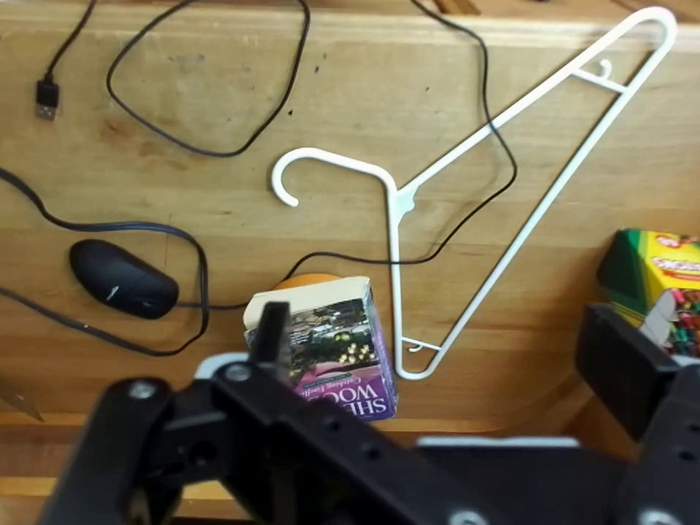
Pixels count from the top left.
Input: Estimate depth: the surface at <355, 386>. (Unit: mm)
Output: 496
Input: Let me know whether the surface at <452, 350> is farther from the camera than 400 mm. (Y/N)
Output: Y
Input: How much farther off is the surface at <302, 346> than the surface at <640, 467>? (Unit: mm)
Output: 381
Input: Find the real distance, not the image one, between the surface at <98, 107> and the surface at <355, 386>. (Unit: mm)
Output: 325
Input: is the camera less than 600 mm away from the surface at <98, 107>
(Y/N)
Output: Y
